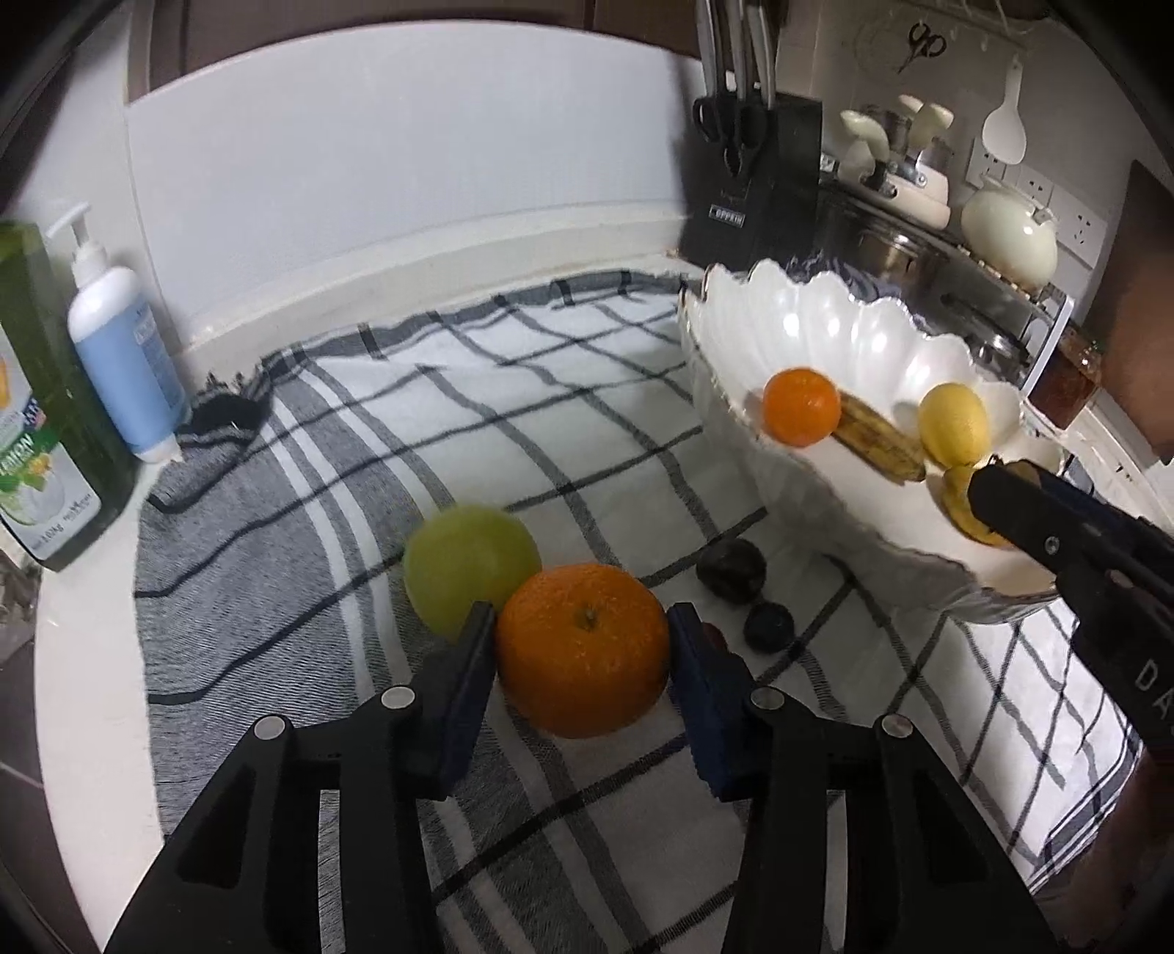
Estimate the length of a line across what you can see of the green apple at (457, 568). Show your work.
True size ≈ 4.5 cm
Opposite edges: (408, 597), (527, 529)
Apparent size = √((527 - 408)² + (597 - 529)²) = 137 px
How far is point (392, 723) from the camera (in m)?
0.068
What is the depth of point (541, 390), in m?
0.261
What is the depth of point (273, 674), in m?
0.139
